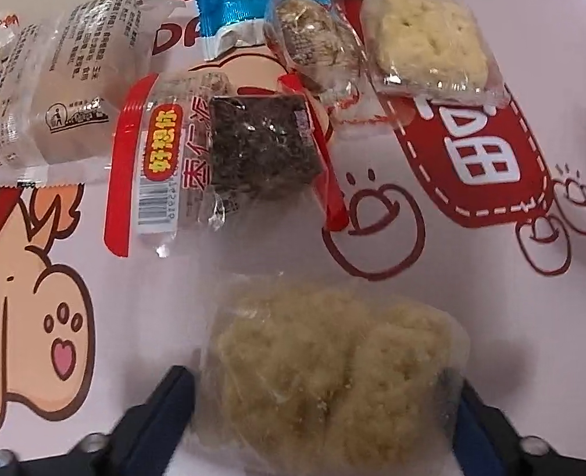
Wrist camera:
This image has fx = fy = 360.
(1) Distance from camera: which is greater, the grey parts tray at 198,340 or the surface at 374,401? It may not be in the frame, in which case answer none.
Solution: none
(2) What's the distance from my viewpoint to the nut cake pack at 313,35 (cm)? It may not be in the frame, in which case answer none.
Solution: The distance from the camera to the nut cake pack at 313,35 comes out to 14.4 centimetres.
(3) How far would I have to move to get from the surface at 281,10 to the dark cake at 219,157 in a straight line (cm)? It may not be in the frame, in which case answer none.
Solution: From the surface at 281,10 to the dark cake at 219,157 it is 8.2 centimetres.
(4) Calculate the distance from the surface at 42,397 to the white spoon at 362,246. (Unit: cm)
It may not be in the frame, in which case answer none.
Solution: none
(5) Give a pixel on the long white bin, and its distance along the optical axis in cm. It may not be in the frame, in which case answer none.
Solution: none
